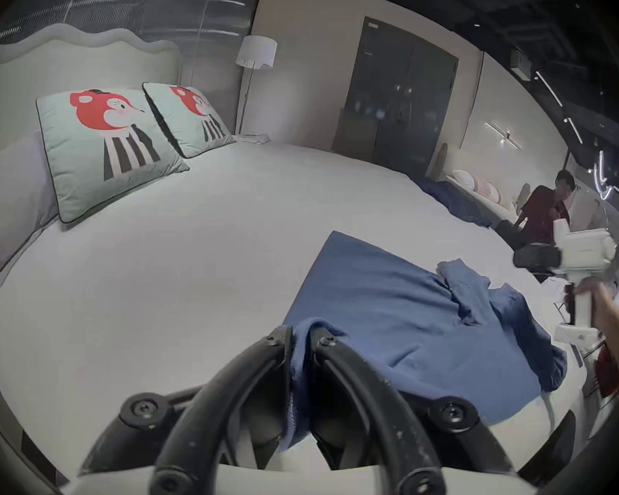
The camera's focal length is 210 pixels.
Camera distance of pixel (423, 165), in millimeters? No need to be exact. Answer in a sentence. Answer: From the lens, pixel (423, 165) is about 2693 mm away.
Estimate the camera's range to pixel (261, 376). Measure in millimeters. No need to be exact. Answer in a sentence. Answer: The depth at pixel (261, 376) is 69 mm.
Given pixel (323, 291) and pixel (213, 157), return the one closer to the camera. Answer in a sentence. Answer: Between pixel (323, 291) and pixel (213, 157), the lens is nearest to pixel (323, 291).
